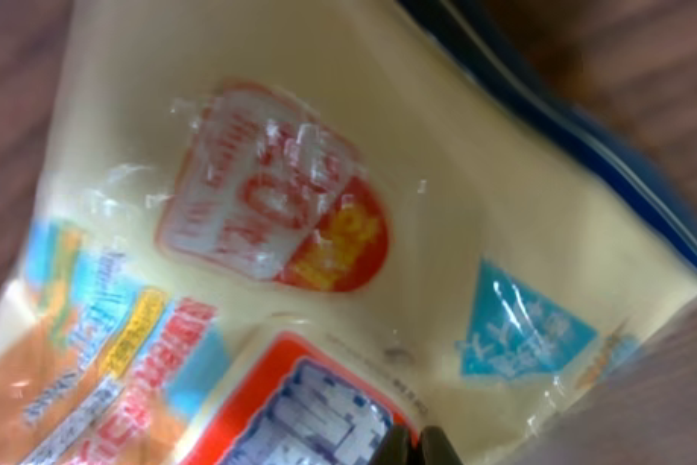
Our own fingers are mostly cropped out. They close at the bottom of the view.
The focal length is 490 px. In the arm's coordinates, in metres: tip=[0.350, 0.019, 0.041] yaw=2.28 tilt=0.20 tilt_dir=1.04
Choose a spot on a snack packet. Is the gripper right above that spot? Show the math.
Snack packet: pixel (354, 245)
Going straight down, the gripper lands at: (403, 314)
Offset right in the picture ≈ -0.011 m
Offset up in the picture ≈ 0.019 m
Picture right, in the arm's axes = (cos(yaw), sin(yaw)) = (cos(2.28), sin(2.28)) = (-0.651, 0.759)
Picture up, in the arm's axes = (-sin(yaw), cos(yaw)) = (-0.759, -0.651)
Move = offset right × picture right + offset up × picture up = -0.011 × (-0.651, 0.759) + 0.019 × (-0.759, -0.651) = (-0.007, -0.021) m
Goal = tip + move = (0.350, 0.019) + (-0.007, -0.021) = (0.343, -0.002) m
Length of the move = √((-0.007)² + (-0.021)²) = 0.022 m
Lined up (within 0.02 m)? 0.022 ≥ 0.02, so no
